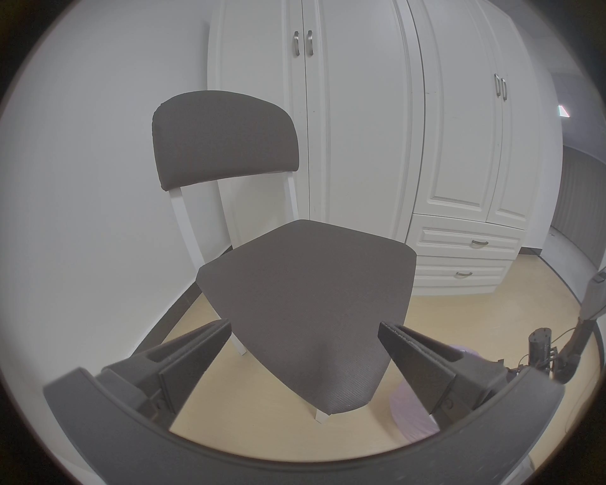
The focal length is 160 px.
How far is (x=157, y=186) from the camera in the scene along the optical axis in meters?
0.524

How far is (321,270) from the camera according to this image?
0.958ft

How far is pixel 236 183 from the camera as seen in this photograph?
618 millimetres

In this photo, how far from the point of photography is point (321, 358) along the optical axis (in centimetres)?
15.4

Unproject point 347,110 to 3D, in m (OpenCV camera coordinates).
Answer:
(0.144, -0.431, 0.430)

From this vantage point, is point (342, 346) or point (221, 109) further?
point (221, 109)

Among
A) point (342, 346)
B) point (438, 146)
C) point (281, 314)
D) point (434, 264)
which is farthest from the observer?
point (434, 264)

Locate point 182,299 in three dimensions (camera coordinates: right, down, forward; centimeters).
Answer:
(-59.7, 28.0, 67.6)

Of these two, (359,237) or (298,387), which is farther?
(359,237)

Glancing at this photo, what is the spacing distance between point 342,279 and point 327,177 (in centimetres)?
41.2

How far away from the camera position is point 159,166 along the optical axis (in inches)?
8.46

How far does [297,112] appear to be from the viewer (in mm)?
460

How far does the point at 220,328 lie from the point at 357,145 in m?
0.594

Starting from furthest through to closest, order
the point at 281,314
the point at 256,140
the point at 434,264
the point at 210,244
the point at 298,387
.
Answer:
the point at 210,244 > the point at 434,264 > the point at 256,140 > the point at 281,314 > the point at 298,387

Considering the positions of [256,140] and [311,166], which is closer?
[256,140]

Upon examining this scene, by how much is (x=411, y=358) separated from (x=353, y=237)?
0.363 metres

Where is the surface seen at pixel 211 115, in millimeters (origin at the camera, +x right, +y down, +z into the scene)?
(-186, -262, 253)

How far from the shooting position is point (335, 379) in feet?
0.436

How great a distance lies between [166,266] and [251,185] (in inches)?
20.78

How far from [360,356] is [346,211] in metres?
0.522

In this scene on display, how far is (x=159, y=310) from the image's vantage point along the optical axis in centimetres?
54.9

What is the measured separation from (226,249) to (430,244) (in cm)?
114.3

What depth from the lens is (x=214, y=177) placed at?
12.15 inches
